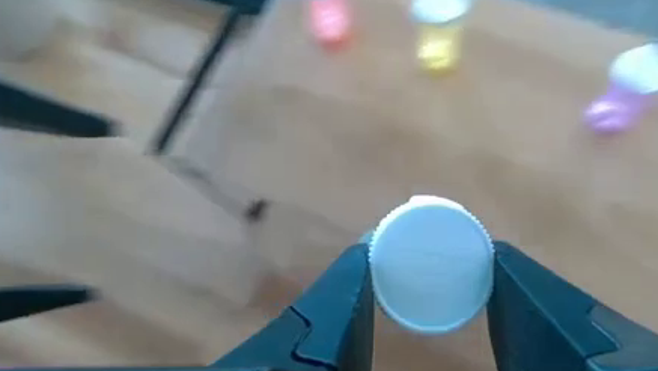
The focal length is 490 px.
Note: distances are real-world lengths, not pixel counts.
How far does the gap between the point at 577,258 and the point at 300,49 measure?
0.232 metres

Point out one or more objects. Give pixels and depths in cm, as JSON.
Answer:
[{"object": "white-capped green bottle", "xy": [431, 263], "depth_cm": 9.7}]

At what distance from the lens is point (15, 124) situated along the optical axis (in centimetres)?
17.5

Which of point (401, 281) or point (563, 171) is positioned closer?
point (401, 281)

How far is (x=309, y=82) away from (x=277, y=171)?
69 millimetres

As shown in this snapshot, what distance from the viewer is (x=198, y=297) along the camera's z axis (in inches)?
18.23

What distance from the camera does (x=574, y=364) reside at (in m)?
0.060

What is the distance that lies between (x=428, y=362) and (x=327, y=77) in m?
0.251

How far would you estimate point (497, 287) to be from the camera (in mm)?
89

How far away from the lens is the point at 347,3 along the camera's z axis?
35.8cm

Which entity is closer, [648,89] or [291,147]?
[648,89]

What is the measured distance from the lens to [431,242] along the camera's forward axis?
0.319ft

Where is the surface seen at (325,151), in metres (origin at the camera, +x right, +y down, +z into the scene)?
(-0.001, -0.022, 0.320)

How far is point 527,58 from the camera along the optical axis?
320 mm

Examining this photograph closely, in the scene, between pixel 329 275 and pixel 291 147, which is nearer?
pixel 329 275

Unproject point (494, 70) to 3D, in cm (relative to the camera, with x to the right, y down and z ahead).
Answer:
(11.3, -7.9, 32.2)

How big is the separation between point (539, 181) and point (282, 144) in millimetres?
167

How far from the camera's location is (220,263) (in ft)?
1.540
